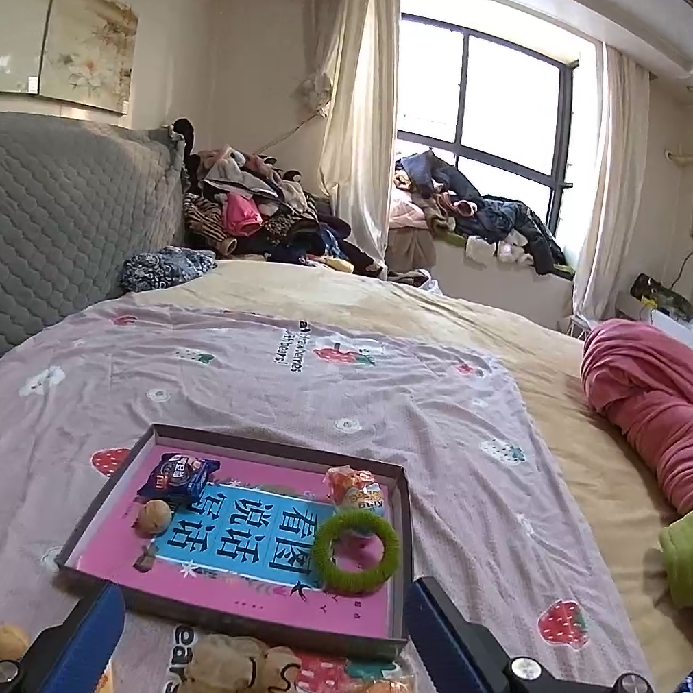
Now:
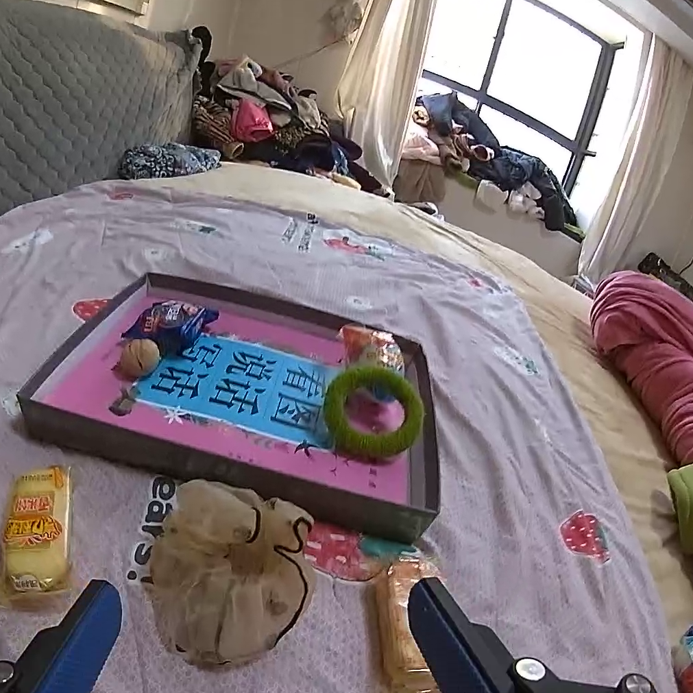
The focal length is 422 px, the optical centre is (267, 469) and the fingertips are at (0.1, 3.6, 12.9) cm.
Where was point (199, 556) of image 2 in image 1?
out of view
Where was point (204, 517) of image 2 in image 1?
[214, 670]
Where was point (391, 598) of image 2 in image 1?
out of view
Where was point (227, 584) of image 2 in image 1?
out of view
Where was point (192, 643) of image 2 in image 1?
out of view
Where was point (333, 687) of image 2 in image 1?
out of view
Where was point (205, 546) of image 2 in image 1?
[216, 691]
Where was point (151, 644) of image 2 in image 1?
out of view
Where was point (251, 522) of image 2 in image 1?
[249, 673]
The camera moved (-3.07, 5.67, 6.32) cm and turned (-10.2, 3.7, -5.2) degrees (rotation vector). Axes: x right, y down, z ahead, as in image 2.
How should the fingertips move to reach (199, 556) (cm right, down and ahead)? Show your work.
Same point in image 1: out of view, so can't triangulate
Depth ≈ 20.0 cm
Right of the camera = (x − centre x) × depth ÷ focal length = (199 − 267) × 20.0 ÷ 422 = -3.2 cm
Down from the camera = (y − centre y) × depth ÷ focal length = (556 − 469) × 20.0 ÷ 422 = 4.1 cm
Offset = (right, down, depth) − fingertips = (-3.2, 4.1, 20.0) − (0.1, 3.6, 12.9) = (-3.3, 0.5, 7.1) cm
If I closed now, would that point be between the fingertips? no
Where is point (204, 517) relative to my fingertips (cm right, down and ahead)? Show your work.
Same point in image 1: (214, 670)
Lens distortion: too large to triangulate
Depth ≈ 20.4 cm
Right of the camera = (x − centre x) × depth ÷ focal length = (204 − 267) × 20.4 ÷ 422 = -3.0 cm
Down from the camera = (y − centre y) × depth ÷ focal length = (517 − 469) × 20.4 ÷ 422 = 2.3 cm
Offset = (right, down, depth) − fingertips = (-3.0, 2.3, 20.4) − (0.1, 3.6, 12.9) = (-3.1, -1.3, 7.5) cm
If I closed now, would that point be between the fingertips? no
